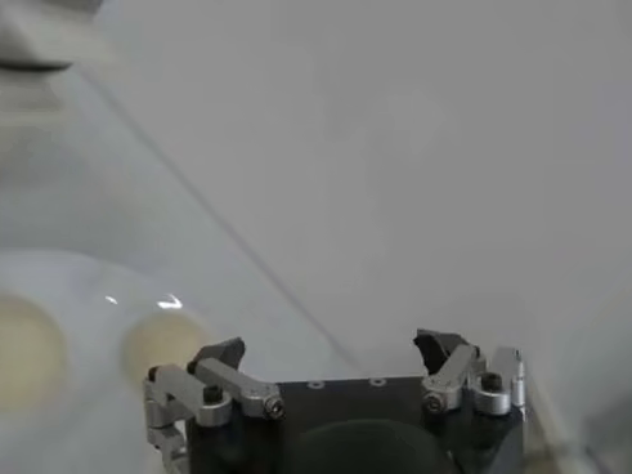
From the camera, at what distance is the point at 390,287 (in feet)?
2.16

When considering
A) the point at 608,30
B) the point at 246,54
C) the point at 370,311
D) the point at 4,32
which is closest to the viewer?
the point at 4,32

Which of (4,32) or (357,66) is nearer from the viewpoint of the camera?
(4,32)

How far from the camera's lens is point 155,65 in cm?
63.6

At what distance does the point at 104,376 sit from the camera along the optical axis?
0.35m

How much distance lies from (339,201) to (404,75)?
194 mm

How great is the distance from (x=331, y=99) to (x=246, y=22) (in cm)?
15.9

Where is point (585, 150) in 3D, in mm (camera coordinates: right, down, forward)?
(343, -111, 543)

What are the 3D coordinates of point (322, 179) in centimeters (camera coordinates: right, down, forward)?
(0.9, -8.4, 63.1)

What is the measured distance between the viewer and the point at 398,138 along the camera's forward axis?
0.59 metres

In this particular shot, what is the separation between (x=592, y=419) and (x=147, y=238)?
0.70 m

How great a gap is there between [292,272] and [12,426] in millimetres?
448

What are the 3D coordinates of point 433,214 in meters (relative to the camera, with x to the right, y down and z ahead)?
(0.167, -0.032, 0.610)

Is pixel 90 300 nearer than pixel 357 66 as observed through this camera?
Yes

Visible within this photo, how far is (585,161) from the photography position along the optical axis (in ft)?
1.79

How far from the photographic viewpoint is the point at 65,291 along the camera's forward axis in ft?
1.21

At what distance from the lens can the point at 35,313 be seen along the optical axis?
1.098 ft

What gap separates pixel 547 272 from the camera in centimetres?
59.8

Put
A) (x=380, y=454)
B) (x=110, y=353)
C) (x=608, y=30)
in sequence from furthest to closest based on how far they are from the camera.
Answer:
(x=608, y=30) → (x=110, y=353) → (x=380, y=454)

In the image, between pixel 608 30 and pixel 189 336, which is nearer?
pixel 189 336

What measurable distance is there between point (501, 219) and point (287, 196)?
1.013 feet

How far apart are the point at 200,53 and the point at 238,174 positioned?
182 mm

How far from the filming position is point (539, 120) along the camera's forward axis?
545 mm
